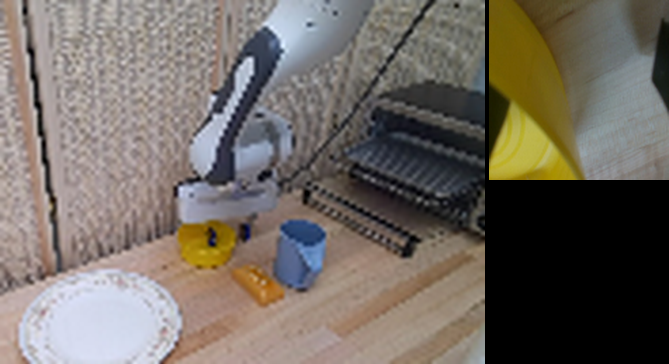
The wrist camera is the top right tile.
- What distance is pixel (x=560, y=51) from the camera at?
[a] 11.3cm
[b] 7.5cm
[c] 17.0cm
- b
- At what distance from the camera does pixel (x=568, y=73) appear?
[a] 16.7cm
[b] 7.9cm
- b
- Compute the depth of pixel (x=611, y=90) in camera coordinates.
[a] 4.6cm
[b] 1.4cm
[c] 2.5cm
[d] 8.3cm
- d
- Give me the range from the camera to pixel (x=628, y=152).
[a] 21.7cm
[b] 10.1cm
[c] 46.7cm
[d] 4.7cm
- b
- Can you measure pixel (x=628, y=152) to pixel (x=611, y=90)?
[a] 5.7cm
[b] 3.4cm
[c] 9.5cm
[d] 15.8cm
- b
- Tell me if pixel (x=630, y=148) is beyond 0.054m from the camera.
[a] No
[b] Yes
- b
